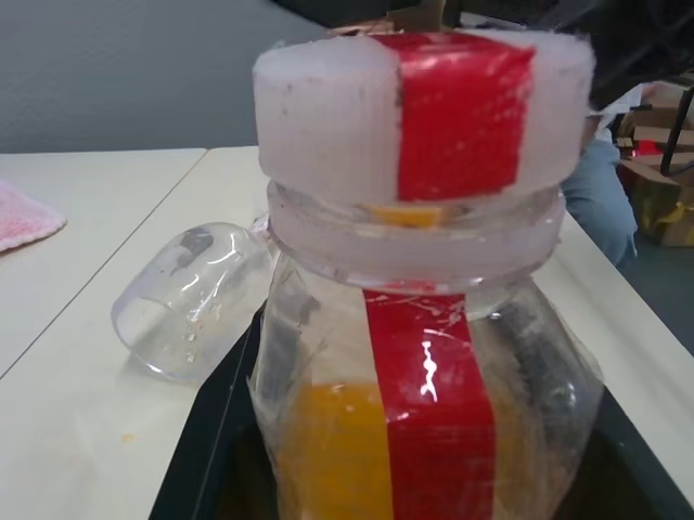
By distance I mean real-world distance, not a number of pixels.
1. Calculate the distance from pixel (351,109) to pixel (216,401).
About 4.8 cm, straight-line.
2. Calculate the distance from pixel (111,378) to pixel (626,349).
About 30.2 cm, straight-line.
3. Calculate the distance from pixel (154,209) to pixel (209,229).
About 21.9 cm, straight-line.
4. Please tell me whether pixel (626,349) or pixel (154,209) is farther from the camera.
Looks like pixel (154,209).
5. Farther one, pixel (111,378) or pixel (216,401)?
Pixel (111,378) is the farther one.
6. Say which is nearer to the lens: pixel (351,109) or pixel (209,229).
Pixel (351,109) sits closer.
